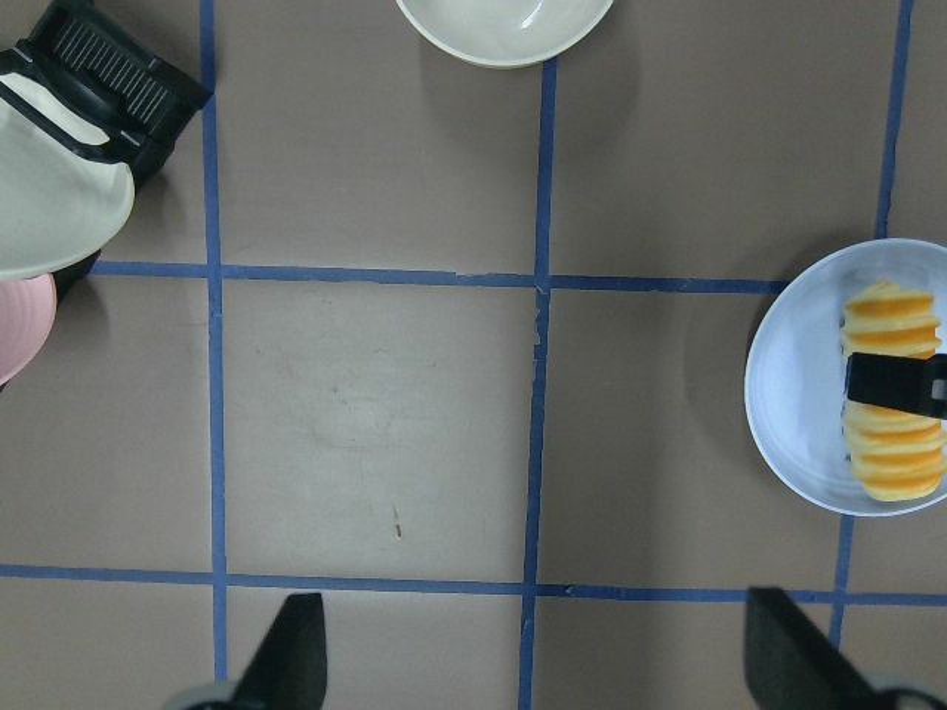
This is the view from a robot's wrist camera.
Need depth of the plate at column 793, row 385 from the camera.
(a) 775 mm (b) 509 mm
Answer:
(b)
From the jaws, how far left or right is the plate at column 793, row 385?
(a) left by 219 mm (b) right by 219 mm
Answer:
(b)
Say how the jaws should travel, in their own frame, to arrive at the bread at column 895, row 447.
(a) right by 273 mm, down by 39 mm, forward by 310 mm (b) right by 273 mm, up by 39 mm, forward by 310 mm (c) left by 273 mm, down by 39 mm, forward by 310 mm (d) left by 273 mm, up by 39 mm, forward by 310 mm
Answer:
(a)
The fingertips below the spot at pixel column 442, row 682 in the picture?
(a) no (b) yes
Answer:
(a)
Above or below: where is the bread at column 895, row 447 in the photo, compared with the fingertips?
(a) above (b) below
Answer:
(a)
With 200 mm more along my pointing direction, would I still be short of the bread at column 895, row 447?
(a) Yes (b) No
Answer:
(a)
